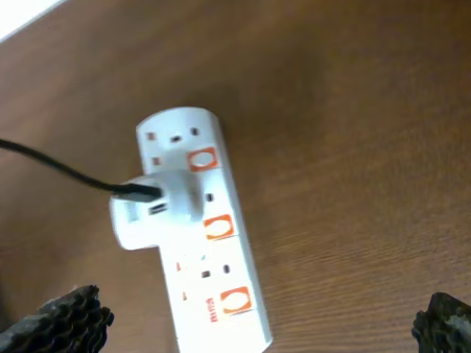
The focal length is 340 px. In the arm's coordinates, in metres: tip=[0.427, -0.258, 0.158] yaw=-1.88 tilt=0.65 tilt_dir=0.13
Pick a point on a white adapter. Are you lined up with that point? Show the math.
White adapter: pixel (189, 224)
Spot straight below the gripper: (335, 262)
Gap right in the picture ≈ -0.091 m
Gap up in the picture ≈ 0.026 m
Picture right, in the arm's axes = (cos(yaw), sin(yaw)) = (cos(-1.88), sin(-1.88)) = (-0.304, -0.953)
Picture up, in the arm's axes = (-sin(yaw), cos(yaw)) = (0.953, -0.304)
Move = gap right × picture right + gap up × picture up = -0.091 × (-0.304, -0.953) + 0.026 × (0.953, -0.304) = (0.052, 0.079) m
Goal = tip + move = (0.427, -0.258) + (0.052, 0.079) = (0.479, -0.179) m
Distance to move = √(0.052² + 0.079²) = 0.095 m
Lined up (within 0.02 m)? 0.095 ≥ 0.02, so no
